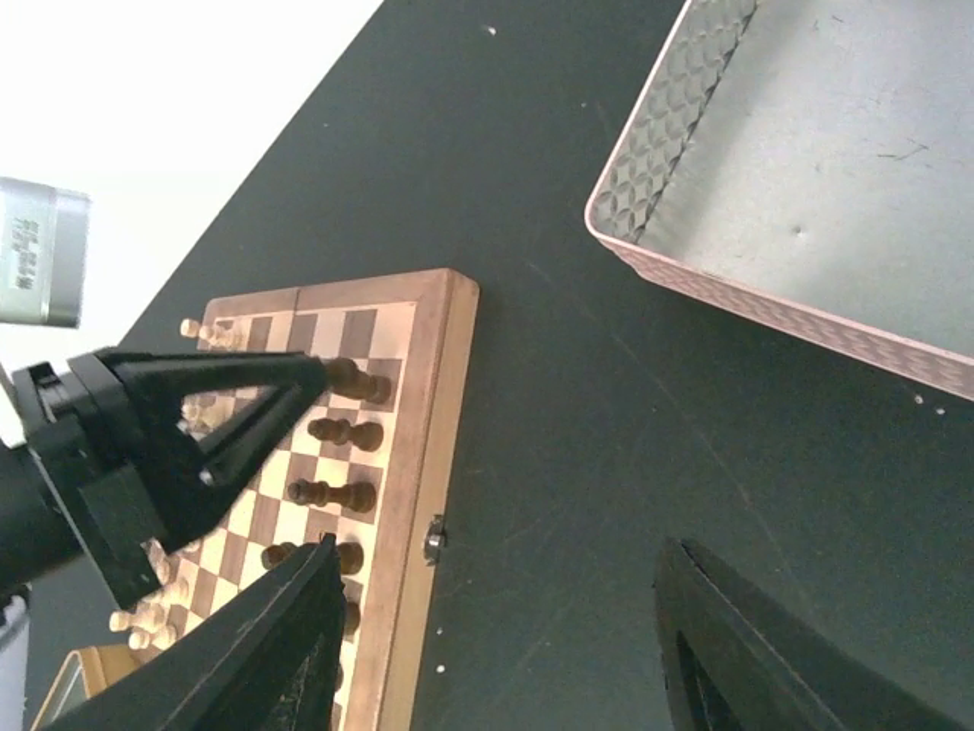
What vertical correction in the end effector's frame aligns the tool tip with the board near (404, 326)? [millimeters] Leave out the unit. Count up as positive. -56
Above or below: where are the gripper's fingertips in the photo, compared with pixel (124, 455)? Below.
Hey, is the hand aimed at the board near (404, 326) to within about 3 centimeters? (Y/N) N.
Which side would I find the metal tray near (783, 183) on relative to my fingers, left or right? right
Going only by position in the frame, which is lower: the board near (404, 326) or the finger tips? The finger tips.
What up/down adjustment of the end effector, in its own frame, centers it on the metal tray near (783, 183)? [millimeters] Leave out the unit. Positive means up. 33
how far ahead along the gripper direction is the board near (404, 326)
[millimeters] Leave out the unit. 243
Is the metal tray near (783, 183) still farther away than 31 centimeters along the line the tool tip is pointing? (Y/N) N.
